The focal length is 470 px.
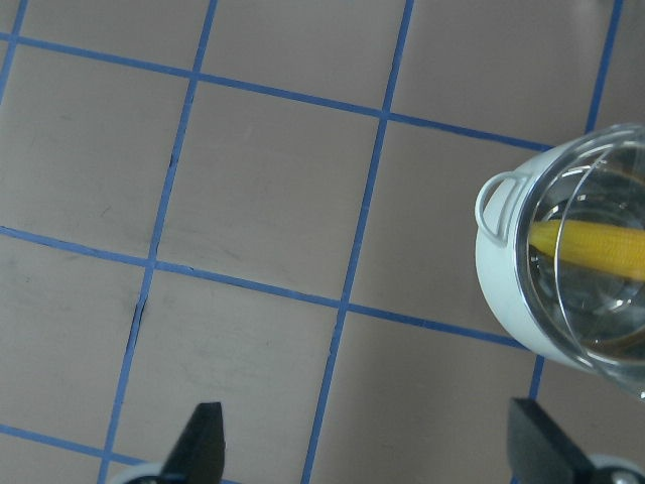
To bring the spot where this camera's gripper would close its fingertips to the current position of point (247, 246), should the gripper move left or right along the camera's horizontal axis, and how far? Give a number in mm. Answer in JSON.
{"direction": "left", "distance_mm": 108}

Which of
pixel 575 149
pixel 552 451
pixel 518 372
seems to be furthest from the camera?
pixel 518 372

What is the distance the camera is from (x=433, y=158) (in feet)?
1.847

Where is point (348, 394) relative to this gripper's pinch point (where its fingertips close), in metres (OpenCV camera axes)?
(0.013, 0.124, 0.393)

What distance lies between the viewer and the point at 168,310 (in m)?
0.564

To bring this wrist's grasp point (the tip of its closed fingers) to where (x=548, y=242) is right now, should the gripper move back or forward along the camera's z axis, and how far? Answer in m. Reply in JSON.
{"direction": "forward", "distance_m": 0.312}

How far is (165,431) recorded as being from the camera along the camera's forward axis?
0.558 m

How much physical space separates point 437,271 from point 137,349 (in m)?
0.373

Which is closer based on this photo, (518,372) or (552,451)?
(552,451)

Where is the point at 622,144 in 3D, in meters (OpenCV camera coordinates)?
(0.278, -0.091, 0.437)

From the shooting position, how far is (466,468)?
1.789 ft

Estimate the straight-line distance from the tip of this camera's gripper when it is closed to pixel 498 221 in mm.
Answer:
341

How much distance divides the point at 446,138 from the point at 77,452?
0.585 m

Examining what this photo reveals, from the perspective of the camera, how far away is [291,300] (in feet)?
1.837

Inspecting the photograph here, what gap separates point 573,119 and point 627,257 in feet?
0.627

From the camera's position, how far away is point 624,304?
496 millimetres

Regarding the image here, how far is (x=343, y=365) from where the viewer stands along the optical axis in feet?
1.820

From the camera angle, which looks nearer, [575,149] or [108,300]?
[575,149]

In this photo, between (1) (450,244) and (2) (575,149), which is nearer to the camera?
(2) (575,149)

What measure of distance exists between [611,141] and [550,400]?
11.90 inches

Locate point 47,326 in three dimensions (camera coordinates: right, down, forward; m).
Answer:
(-0.341, 0.104, 0.568)

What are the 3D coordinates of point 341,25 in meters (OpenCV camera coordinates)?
(0.017, -0.265, 0.574)

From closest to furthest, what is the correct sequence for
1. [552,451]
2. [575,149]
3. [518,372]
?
[552,451] < [575,149] < [518,372]

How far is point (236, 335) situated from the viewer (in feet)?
1.836

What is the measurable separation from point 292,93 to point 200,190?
16.4cm

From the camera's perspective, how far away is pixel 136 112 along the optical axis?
1.890 feet

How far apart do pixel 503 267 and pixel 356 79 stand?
11.35 inches
